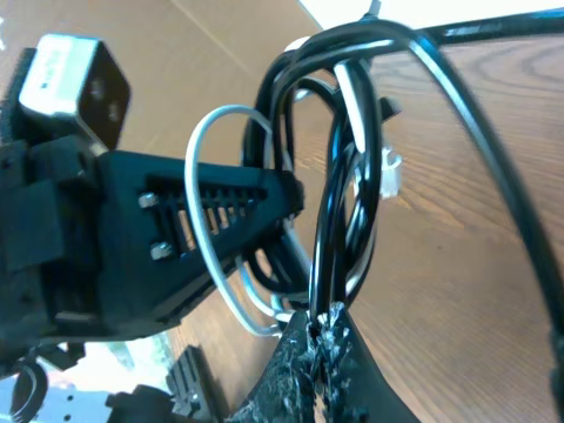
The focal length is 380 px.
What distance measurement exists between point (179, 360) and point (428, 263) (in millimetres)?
479

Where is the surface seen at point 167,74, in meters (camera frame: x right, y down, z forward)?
(-0.256, -0.309, 0.876)

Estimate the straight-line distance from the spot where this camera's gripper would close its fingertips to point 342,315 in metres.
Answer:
0.014

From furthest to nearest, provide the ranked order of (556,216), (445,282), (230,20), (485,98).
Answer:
(230,20) > (485,98) > (445,282) > (556,216)

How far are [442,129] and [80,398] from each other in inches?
21.88

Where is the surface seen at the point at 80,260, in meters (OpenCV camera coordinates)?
(-0.064, 0.016, 0.126)

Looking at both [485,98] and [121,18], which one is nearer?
[485,98]

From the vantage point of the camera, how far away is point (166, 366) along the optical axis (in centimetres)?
108.9

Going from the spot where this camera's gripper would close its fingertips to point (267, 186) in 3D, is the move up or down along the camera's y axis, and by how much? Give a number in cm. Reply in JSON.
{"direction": "up", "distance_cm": 4.5}

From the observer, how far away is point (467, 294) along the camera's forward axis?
37.4 cm

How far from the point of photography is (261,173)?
0.167m

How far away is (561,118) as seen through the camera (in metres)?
0.401

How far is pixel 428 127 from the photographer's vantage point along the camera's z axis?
1.840 ft

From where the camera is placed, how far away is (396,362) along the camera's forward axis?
15.47 inches

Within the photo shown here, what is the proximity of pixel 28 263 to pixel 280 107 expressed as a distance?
9.9cm

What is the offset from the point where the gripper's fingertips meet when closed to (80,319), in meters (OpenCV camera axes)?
(-0.071, 0.000, 0.031)

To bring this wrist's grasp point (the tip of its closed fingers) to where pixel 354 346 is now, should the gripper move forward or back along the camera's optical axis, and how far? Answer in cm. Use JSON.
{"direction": "back", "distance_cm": 2.0}

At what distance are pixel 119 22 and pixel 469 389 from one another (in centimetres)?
89.0

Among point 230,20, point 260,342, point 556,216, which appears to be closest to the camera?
point 556,216

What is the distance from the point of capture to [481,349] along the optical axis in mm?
337

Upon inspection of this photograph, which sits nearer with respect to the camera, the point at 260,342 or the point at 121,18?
the point at 260,342

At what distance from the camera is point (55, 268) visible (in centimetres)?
12.0

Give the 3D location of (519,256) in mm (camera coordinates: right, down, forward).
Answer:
(233, 44, 355)

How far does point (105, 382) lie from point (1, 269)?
1.080 meters

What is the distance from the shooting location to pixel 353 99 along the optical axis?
112mm

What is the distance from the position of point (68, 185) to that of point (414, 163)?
0.487 m

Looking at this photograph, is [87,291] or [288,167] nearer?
[87,291]
